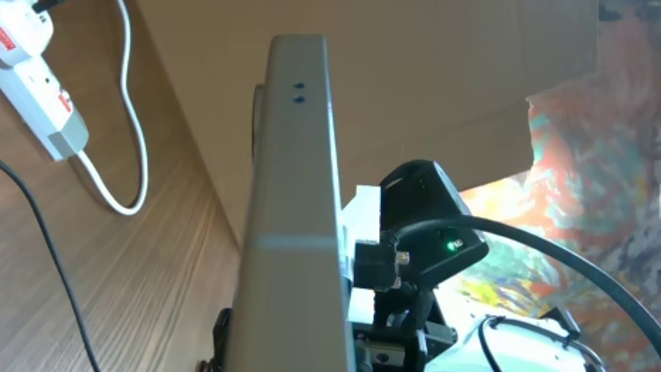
Query: For the point at 532,30 and the socket @ 40,101, whose distance to the camera is larger? Tell me briefly.
Result: My answer is the point at 532,30.
Query: Which has more distance from the camera: the point at 191,33 or the point at 29,144? Tell me briefly.
Result: The point at 191,33, by depth.
Query: the point at 647,82 further from lens than the point at 36,9
Write 1 for yes and 0 for no.
Result: 1
Query: Need depth of the point at 596,136 from the camera. Roughly is fine. Tell me briefly.
Result: Close to 100 inches.
Query: how far away is the point at 566,357 from the camera in this shot
Roughly is fine. Tell me briefly.
Result: Estimated at 16 inches.
